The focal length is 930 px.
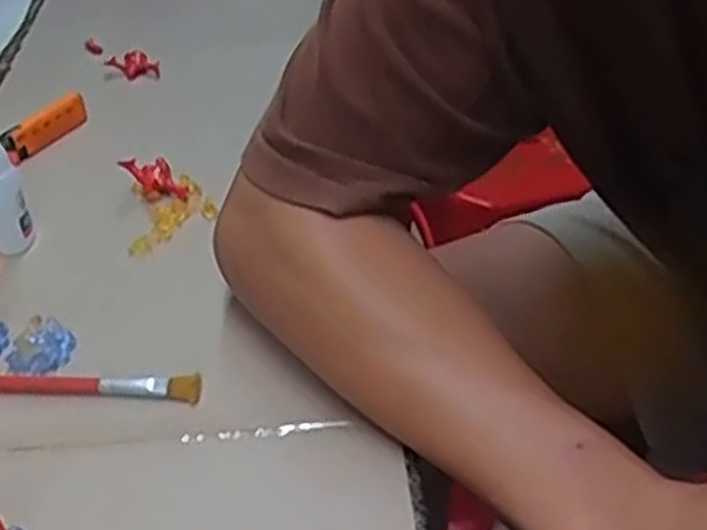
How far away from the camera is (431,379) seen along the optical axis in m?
0.393

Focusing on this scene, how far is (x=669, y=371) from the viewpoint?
2.088 ft

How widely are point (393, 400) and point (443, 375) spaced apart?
24mm

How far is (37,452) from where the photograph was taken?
0.416 meters

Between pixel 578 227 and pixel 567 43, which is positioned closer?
pixel 567 43

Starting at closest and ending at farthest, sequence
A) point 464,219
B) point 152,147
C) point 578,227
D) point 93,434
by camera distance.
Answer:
point 93,434, point 578,227, point 152,147, point 464,219

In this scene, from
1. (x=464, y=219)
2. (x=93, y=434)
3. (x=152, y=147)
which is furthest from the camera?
(x=464, y=219)

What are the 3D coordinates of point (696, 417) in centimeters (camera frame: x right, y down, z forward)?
(23.6, 10.5, 64.0)

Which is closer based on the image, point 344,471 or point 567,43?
point 344,471

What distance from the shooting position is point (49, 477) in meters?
0.402

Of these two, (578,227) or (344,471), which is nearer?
(344,471)

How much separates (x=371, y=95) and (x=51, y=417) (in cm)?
21.1

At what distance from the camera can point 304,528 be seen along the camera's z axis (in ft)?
1.219

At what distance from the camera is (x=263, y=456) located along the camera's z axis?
399 mm

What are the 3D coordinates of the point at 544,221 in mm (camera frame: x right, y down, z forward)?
(140, -32, 682)

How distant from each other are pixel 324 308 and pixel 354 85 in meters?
0.106

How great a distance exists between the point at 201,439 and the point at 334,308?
0.084 meters

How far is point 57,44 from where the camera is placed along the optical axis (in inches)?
33.08

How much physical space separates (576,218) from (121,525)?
0.400 meters

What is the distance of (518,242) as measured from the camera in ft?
2.139

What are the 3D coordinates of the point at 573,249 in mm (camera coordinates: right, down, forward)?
(158, -11, 666)

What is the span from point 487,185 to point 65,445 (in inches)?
27.79

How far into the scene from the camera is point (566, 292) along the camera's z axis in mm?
651
